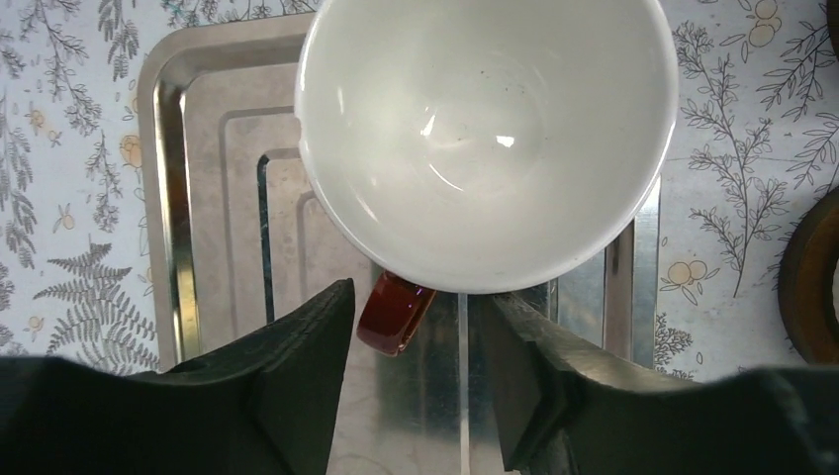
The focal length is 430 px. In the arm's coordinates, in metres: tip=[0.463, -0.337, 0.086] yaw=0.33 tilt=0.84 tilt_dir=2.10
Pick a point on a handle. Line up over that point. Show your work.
Handle: pixel (400, 299)
Going straight down, the gripper lands at: (415, 295)
Gap right in the picture ~ -0.003 m
Gap up in the picture ~ 0.000 m
Picture right, in the arm's axes = (cos(yaw), sin(yaw)) = (cos(0.33), sin(0.33)) = (0.946, 0.324)
Picture up, in the arm's axes = (-sin(yaw), cos(yaw)) = (-0.324, 0.946)
Move = gap right * picture right + gap up * picture up = -0.003 * (0.946, 0.324) + 0.000 * (-0.324, 0.946) = (-0.003, -0.001) m
Goal = tip + move = (0.463, -0.337) + (-0.003, -0.001) = (0.460, -0.338) m
Distance to move = sqrt((-0.003)**2 + (-0.001)**2) = 0.003 m
Already lined up (within 0.02 m)? 0.003 < 0.02, so yes
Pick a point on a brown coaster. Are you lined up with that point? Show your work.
Brown coaster: pixel (811, 254)
Going straight down, the gripper lands at: (415, 295)
Gap right in the picture ~ 0.154 m
Gap up in the picture ~ 0.012 m
Picture right, in the arm's axes = (cos(yaw), sin(yaw)) = (cos(0.33), sin(0.33)) = (0.946, 0.324)
Picture up, in the arm's axes = (-sin(yaw), cos(yaw)) = (-0.324, 0.946)
Move = gap right * picture right + gap up * picture up = 0.154 * (0.946, 0.324) + 0.012 * (-0.324, 0.946) = (0.142, 0.061) m
Goal = tip + move = (0.463, -0.337) + (0.142, 0.061) = (0.605, -0.276) m
Distance to move = sqrt(0.142**2 + 0.061**2) = 0.155 m
Lined up (within 0.02 m)? 0.155 >= 0.02, so no
